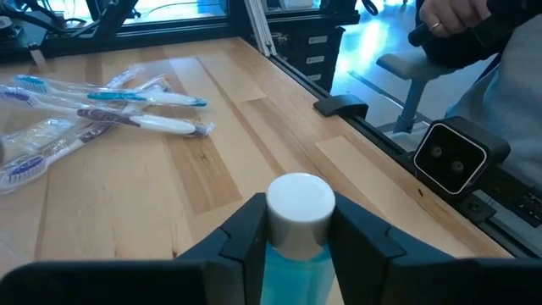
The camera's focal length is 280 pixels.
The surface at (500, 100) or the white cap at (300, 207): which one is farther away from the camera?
The surface at (500, 100) is deeper.

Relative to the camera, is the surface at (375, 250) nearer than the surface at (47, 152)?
yes

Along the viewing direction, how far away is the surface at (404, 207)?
Estimated at 8.1 inches.

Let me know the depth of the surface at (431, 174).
The depth is 8.5 inches.

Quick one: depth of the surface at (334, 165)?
Approximately 9.5 inches.

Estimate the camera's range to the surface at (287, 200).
The surface at (287, 200) sits about 3.5 inches away.

